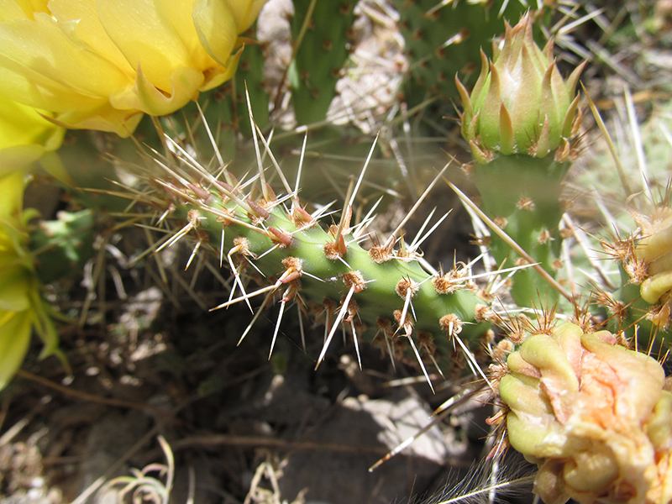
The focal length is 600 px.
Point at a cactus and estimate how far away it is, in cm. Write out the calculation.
Location: (322, 266)
Endpoints: (153, 193), (483, 334)
Span in the image = sqrt((483 - 153)**2 + (334 - 193)**2) = 359 px
True span ~ 6.5 cm
Depth = focal length * true span / span in the image = 600 * 6.5 / 359 = 10.9 cm
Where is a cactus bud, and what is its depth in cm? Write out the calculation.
Location: (519, 100)
Endpoints: (487, 160), (529, 18)
Span in the image = sqrt((529 - 487)**2 + (160 - 18)**2) = 148 px
True span ~ 2.9 cm
Depth = focal length * true span / span in the image = 600 * 2.9 / 148 = 11.8 cm
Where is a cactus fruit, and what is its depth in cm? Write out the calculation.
Location: (522, 151)
Endpoints: (519, 23), (529, 305)
Span in the image = sqrt((529 - 519)**2 + (305 - 23)**2) = 282 px
True span ~ 5.6 cm
Depth = focal length * true span / span in the image = 600 * 5.6 / 282 = 11.9 cm
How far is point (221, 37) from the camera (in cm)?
10.8
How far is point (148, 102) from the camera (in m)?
0.11
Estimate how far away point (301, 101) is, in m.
0.15
